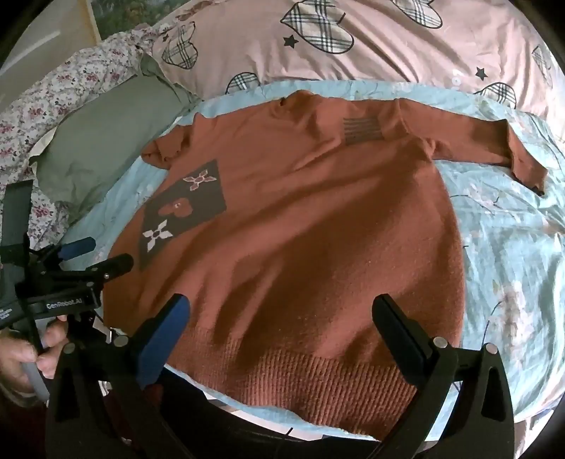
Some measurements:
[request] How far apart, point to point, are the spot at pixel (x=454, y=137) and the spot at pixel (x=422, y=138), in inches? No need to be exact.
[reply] 4
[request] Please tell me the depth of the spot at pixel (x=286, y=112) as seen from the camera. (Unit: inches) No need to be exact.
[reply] 17
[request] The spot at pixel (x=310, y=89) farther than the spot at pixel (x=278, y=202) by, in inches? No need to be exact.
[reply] 9
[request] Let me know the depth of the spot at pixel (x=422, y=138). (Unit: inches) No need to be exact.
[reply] 10
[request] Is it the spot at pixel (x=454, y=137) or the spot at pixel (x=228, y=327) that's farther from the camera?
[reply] spot at pixel (x=454, y=137)
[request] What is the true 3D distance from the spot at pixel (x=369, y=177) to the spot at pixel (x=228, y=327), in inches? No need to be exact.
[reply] 10
